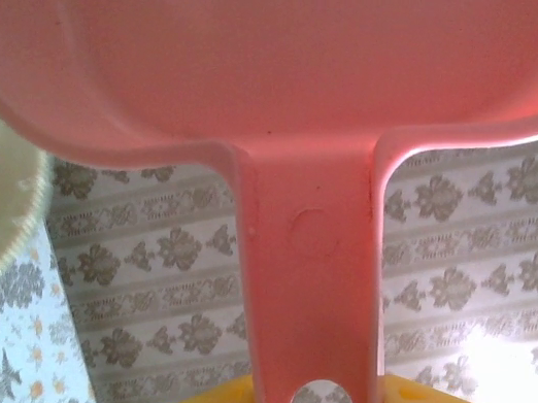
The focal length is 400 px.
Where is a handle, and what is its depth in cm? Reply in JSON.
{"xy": [311, 210], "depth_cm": 6.8}
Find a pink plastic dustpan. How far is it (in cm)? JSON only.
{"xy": [302, 98], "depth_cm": 9.7}
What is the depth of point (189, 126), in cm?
9.6
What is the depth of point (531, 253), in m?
0.599
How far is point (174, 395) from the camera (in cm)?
65.9
